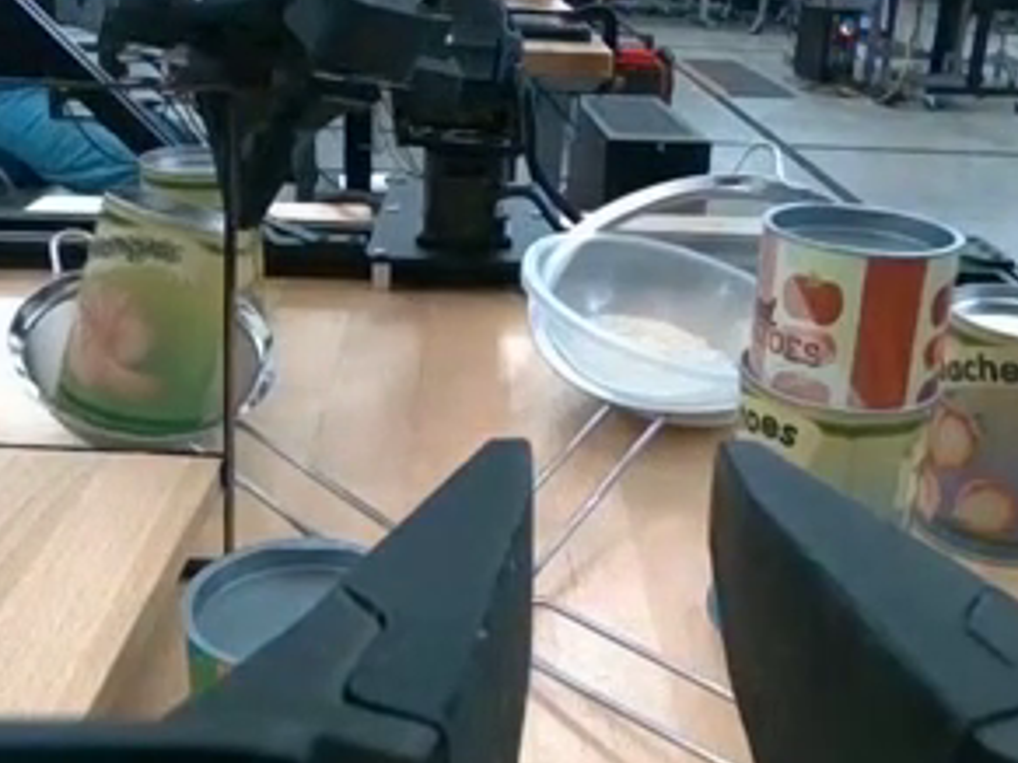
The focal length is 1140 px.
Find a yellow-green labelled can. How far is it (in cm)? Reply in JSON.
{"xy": [862, 449], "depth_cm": 36.6}
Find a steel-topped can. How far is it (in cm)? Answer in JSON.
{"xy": [855, 260], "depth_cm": 34.7}
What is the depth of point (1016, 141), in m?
5.005
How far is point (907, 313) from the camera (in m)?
0.351
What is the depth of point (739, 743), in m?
0.354
